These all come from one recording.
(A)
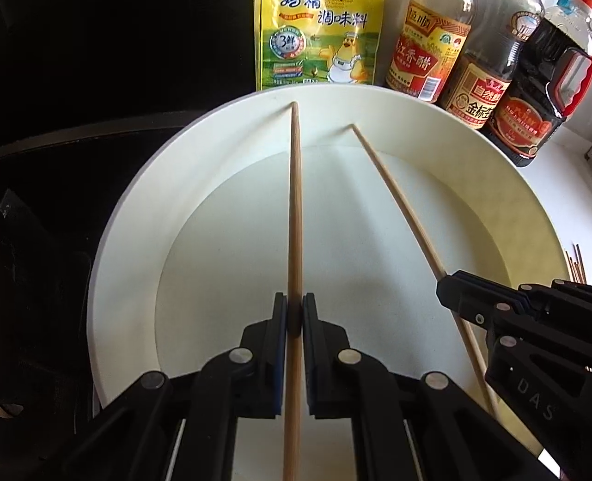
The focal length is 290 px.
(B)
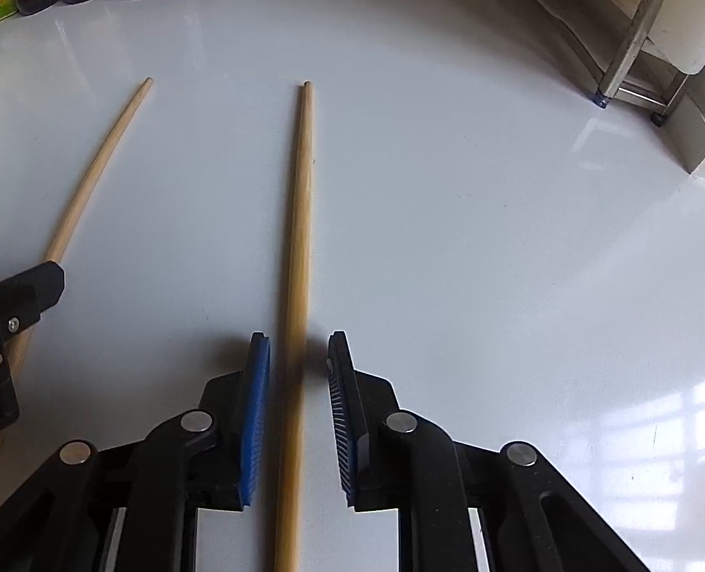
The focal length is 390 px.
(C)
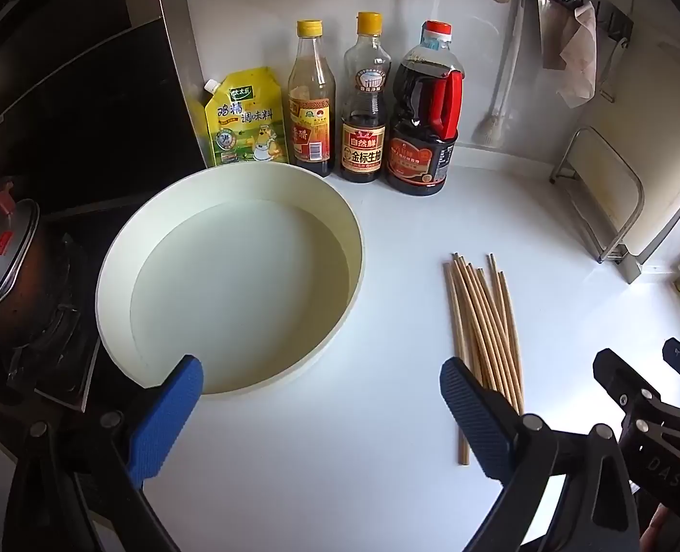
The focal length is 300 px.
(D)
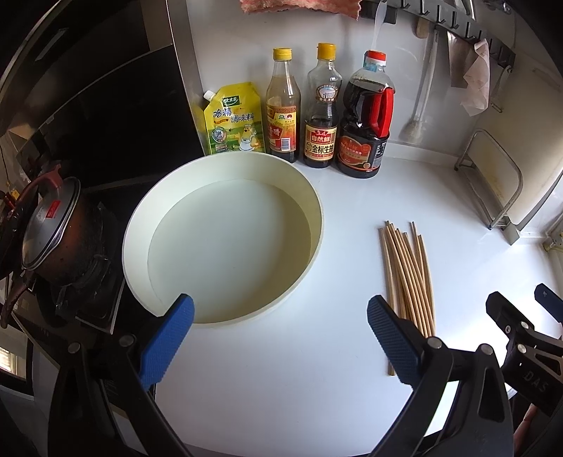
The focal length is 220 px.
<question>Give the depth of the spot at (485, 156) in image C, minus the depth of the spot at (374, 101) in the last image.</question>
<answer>17.9 centimeters.</answer>
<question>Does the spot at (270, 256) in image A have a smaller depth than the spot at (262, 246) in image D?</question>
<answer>Yep.</answer>
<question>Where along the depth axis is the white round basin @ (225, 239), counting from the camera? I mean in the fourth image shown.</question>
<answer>~31.5 centimeters.</answer>
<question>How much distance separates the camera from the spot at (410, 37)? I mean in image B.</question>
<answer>~21.8 centimeters.</answer>
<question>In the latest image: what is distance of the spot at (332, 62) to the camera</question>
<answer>~26.5 centimeters.</answer>
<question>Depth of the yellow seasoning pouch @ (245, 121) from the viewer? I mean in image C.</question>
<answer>~40.1 centimeters.</answer>
